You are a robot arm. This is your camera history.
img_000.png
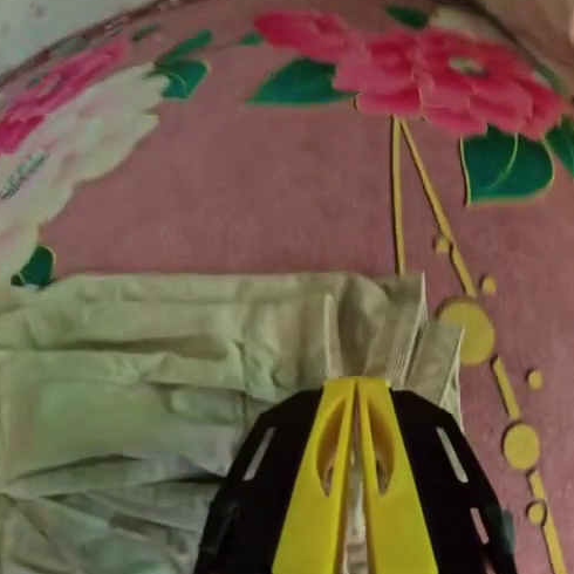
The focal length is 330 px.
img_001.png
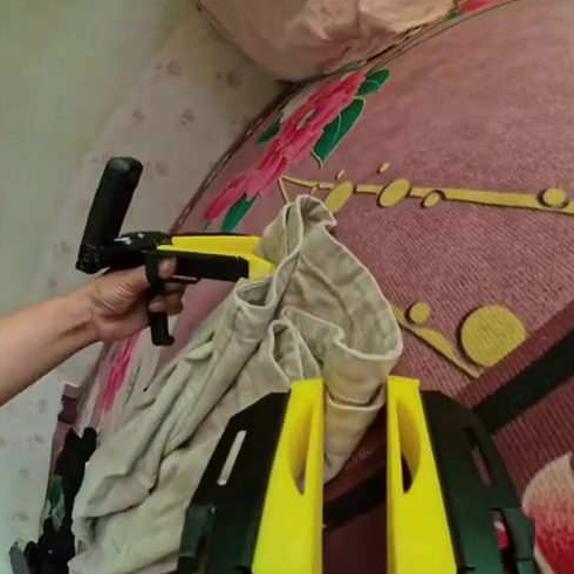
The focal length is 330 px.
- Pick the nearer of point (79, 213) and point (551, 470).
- point (551, 470)
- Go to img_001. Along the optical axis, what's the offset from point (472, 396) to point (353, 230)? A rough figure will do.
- 168 mm
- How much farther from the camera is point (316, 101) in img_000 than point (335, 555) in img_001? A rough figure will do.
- 288 mm
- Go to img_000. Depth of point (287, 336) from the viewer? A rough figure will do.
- 221 mm
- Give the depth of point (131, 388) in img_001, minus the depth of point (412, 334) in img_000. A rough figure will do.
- 572 mm
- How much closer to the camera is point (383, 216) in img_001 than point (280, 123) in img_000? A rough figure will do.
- 127 mm
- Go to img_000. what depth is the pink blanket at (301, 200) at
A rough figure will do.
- 326 mm
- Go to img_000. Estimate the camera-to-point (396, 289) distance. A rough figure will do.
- 229 mm
